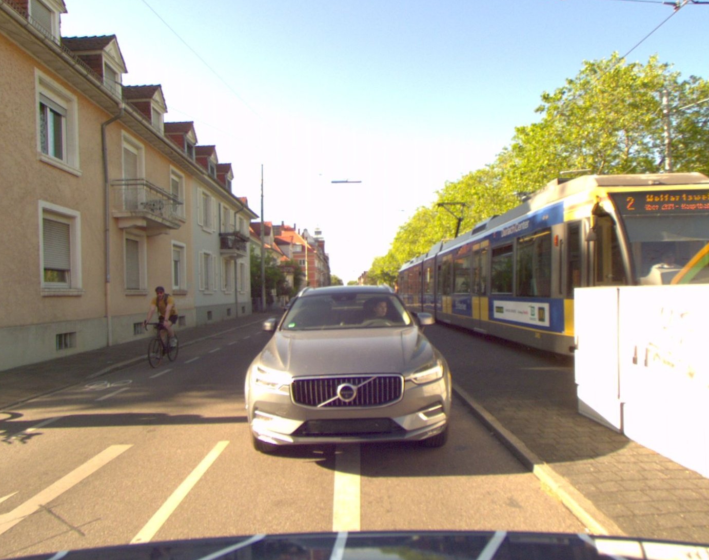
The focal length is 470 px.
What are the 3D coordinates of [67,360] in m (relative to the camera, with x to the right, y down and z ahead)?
(-7.34, 2.07, 11.71)

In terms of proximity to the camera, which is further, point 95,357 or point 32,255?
point 95,357

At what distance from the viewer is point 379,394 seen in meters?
3.76

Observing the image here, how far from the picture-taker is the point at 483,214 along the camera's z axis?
44.3 m

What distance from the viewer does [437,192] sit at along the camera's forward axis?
61.4 m

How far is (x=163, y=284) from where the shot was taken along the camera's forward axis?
18.2 meters

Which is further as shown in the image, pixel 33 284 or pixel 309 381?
pixel 33 284

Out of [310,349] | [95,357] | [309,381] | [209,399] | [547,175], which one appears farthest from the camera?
[547,175]

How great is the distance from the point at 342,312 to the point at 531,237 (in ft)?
17.1

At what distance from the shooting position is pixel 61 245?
1204 centimetres

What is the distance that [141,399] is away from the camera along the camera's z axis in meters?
7.76

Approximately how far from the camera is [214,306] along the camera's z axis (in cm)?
2494

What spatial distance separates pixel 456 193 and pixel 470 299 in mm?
46099

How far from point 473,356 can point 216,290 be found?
17711 millimetres

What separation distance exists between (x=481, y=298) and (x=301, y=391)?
958 cm

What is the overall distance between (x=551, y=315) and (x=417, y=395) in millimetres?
5391

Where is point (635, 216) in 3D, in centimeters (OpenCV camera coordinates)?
(445, -100, 756)

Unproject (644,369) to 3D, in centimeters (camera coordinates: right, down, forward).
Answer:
(247, 77, 402)

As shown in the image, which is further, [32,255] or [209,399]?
[32,255]

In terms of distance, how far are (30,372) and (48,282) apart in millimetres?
2654

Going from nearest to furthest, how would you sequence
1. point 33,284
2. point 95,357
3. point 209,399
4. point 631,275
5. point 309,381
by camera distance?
point 309,381 < point 209,399 < point 631,275 < point 33,284 < point 95,357

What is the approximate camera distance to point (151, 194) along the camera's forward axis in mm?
17374

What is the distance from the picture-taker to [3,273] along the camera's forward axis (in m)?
9.75
